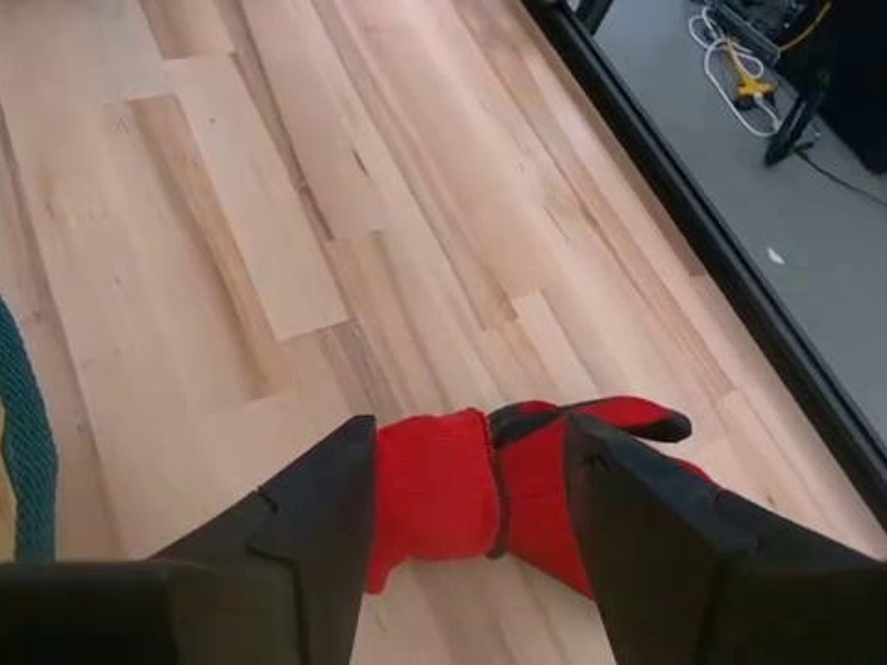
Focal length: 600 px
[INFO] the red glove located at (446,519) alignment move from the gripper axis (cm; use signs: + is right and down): (0.1, 10.4)
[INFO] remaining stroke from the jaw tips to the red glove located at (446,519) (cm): 11.2
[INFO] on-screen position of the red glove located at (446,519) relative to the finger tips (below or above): below
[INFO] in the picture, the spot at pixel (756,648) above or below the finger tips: below
